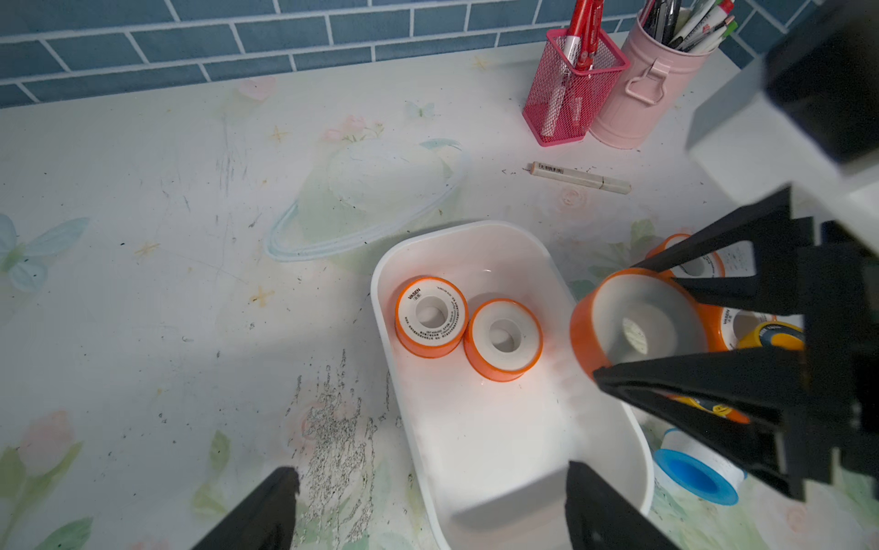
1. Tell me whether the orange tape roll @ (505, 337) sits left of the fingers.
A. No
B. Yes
A
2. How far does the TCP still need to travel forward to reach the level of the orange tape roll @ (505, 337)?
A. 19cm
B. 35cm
A
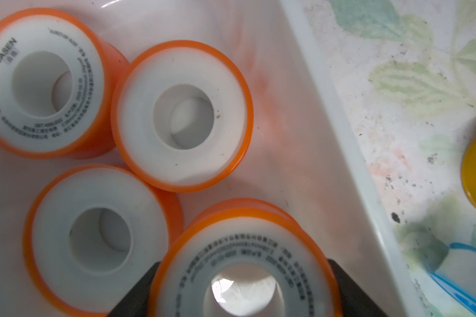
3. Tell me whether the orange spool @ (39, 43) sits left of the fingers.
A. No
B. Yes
B
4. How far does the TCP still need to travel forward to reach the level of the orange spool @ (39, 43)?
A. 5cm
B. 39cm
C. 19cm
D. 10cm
A
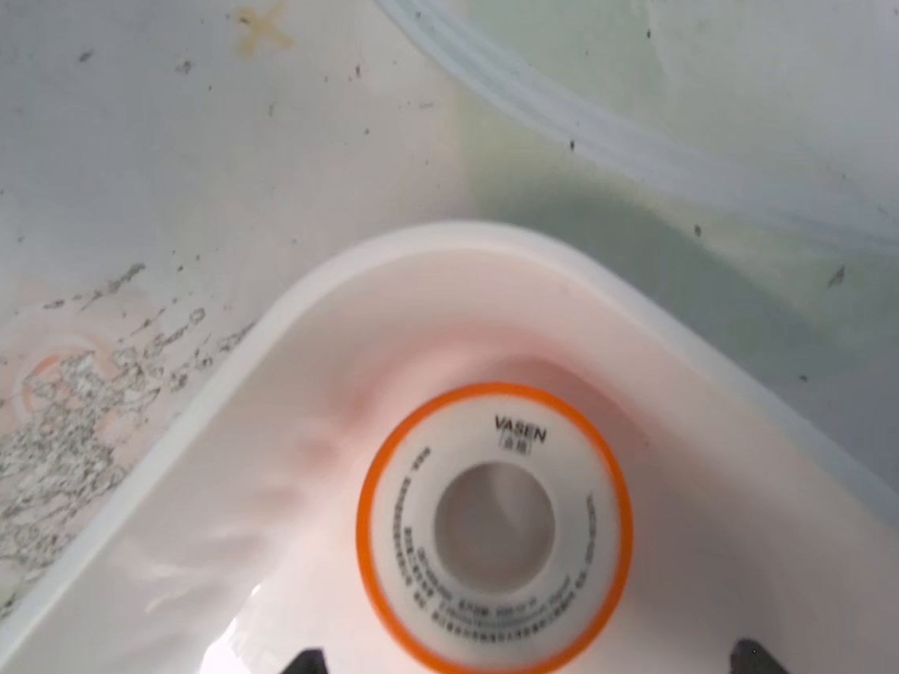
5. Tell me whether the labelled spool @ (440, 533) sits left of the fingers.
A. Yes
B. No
A
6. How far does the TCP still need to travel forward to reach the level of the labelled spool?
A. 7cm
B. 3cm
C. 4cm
C
